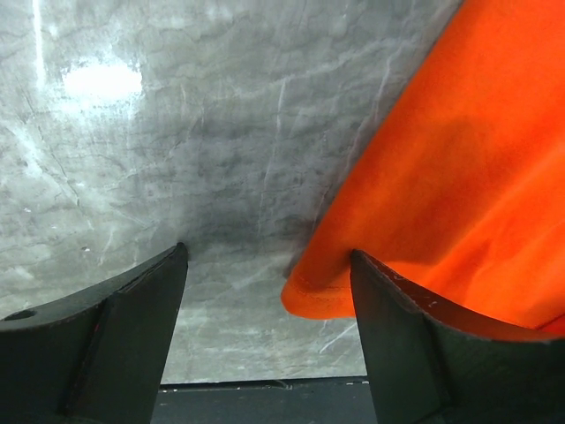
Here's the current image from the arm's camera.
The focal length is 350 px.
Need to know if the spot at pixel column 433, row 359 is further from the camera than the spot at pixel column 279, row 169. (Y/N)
N
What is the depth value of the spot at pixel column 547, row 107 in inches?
4.5 in
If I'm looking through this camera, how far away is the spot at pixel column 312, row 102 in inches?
4.5 in
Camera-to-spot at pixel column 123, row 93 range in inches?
4.3 in
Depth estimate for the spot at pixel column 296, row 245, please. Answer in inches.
6.0 in
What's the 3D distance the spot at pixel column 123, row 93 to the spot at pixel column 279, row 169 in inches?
2.3 in
